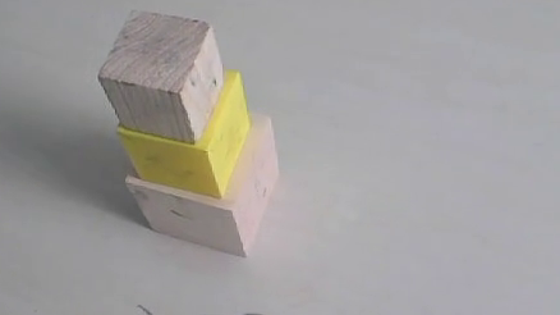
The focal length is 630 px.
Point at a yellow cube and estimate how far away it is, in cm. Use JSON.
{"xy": [198, 168], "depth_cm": 38.3}
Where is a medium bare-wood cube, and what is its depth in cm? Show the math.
Location: (163, 71)
Opposite edges: (148, 132), (175, 17)
Size in the image = sqrt((175 - 148)**2 + (132 - 17)**2) = 118 px
True size ~ 6.6 cm
Depth = focal length * true size / size in the image = 630 * 6.6 / 118 = 35.2 cm
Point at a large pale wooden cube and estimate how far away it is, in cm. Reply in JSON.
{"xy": [224, 224], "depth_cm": 43.3}
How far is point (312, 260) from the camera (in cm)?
46.6
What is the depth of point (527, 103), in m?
0.502
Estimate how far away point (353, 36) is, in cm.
56.5
